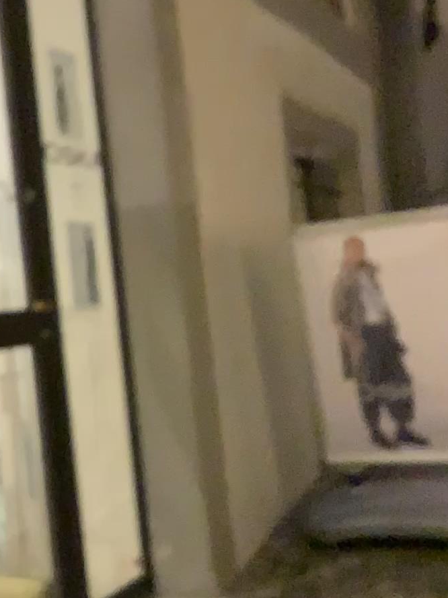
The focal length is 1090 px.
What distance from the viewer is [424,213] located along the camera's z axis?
152 inches

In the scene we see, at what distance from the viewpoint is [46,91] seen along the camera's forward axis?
12.1ft

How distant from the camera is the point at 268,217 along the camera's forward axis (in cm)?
469

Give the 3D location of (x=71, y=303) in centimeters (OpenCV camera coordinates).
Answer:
(-51, 2, 361)

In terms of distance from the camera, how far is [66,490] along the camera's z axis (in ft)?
10.5

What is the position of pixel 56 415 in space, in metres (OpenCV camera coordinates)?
(-0.49, 0.34, 3.17)

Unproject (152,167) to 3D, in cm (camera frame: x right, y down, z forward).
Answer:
(-24, -44, 362)

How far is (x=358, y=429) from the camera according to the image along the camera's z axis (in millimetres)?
4122

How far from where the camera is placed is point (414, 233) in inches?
151

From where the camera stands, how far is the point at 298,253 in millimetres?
4062

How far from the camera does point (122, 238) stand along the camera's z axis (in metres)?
3.62

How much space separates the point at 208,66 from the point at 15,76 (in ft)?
3.48

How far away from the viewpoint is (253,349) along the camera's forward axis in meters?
4.37
